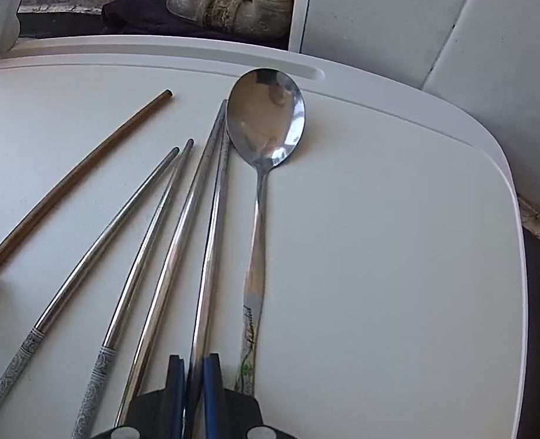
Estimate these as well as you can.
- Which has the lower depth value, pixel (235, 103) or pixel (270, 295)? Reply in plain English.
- pixel (270, 295)
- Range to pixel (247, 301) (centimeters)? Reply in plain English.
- 13.4 centimeters or so.
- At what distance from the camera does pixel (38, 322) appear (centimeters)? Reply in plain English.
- 11.7 centimeters from the camera.
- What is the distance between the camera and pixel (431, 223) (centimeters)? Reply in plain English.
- 16.2 centimeters.
